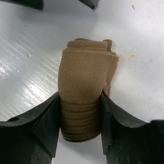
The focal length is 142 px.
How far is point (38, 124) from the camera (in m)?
0.078
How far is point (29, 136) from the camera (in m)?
0.066
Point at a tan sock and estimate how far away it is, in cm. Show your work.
Position in the image: (86, 71)
Endpoints: (71, 142), (94, 40)
Size in pixels = √((94 − 71)² + (142 − 40)²) = 105 px
Real size ≈ 9.0 cm
Depth = focal length × real size / size in pixels = 142 × 9.0 / 105 = 12.2 cm
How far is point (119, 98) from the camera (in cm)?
16.0
